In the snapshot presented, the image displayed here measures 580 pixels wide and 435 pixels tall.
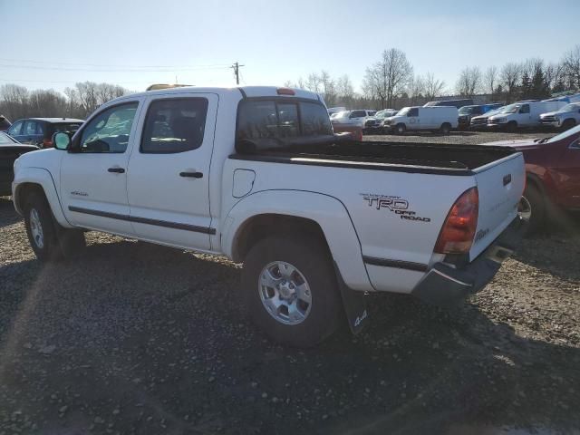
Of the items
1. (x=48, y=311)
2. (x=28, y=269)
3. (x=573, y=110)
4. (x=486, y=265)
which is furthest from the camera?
(x=573, y=110)

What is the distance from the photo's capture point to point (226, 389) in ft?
9.61

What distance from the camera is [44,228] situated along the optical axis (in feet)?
17.5

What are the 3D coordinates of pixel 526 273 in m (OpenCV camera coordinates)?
(2.47, 0.58, 4.68)

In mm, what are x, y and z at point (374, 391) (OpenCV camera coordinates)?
(541, 1108, 2867)

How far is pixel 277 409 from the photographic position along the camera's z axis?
2727 millimetres

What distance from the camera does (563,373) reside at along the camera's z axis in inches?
116

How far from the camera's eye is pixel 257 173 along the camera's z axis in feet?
10.8

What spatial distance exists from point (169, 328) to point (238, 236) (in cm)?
102

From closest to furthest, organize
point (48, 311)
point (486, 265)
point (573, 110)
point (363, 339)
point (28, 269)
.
point (486, 265)
point (363, 339)
point (48, 311)
point (28, 269)
point (573, 110)

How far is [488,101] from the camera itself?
7675 centimetres

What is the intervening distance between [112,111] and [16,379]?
264 cm

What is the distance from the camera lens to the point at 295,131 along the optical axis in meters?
4.42

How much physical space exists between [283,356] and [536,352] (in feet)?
5.96

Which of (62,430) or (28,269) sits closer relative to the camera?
(62,430)

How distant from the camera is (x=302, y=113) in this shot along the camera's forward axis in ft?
14.9

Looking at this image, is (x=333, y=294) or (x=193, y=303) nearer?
(x=333, y=294)

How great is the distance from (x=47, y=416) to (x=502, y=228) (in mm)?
3378

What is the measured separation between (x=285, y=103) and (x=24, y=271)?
11.9 ft

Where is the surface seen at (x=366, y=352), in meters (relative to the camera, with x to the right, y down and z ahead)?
(0.57, 1.00, 3.32)

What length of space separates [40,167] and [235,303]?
290 cm

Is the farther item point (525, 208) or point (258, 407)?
point (525, 208)

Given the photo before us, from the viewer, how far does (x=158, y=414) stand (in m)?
2.69
